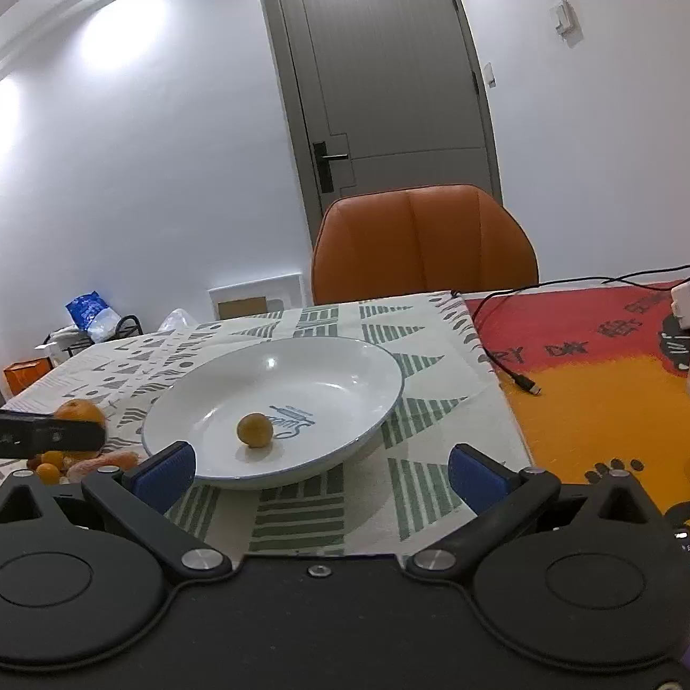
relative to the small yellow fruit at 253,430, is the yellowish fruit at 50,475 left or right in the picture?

left

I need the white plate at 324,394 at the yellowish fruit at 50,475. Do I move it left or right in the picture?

left

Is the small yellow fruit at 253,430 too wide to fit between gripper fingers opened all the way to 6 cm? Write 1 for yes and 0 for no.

0

